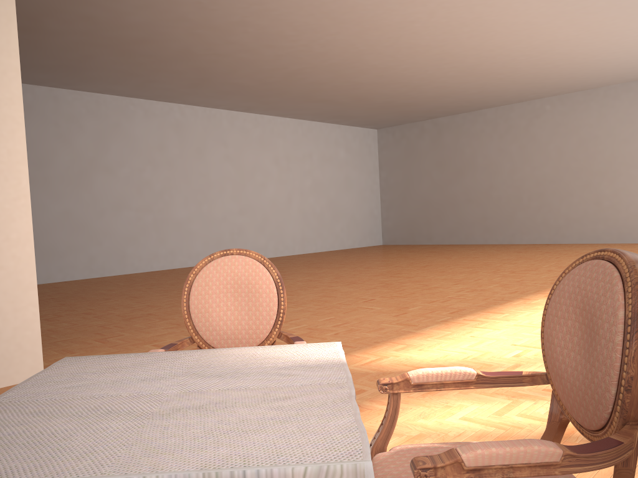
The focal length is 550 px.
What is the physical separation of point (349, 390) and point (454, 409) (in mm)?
1959

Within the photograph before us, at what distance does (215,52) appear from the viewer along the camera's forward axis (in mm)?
9591

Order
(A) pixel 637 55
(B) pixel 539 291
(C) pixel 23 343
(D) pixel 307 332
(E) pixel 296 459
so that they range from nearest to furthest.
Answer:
(E) pixel 296 459
(C) pixel 23 343
(D) pixel 307 332
(B) pixel 539 291
(A) pixel 637 55

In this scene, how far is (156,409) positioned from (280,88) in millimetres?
12049

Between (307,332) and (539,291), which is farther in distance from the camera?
(539,291)

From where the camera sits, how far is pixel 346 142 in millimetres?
17946

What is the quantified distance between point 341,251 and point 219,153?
4.74 m

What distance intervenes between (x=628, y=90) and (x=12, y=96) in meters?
14.2

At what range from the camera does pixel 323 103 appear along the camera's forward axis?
1424 centimetres

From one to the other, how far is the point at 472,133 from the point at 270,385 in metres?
16.6

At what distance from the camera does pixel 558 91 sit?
566 inches

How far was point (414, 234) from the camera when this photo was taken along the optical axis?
1833 centimetres

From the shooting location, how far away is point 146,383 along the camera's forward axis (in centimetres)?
124

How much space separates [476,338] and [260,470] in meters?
3.91

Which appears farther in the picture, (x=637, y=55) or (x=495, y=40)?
(x=637, y=55)

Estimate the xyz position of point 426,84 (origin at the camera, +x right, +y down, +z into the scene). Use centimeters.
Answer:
(248, -373, 1277)

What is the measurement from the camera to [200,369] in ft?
4.38

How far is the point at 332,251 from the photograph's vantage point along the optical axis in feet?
56.3

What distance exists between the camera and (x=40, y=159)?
11.2m

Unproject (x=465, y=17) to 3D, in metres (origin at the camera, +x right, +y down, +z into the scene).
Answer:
(2.26, -3.51, 8.51)

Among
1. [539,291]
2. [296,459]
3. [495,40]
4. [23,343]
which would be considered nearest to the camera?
[296,459]

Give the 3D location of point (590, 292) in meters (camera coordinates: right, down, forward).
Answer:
(0.57, 0.10, 1.15)

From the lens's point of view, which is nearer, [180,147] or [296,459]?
[296,459]
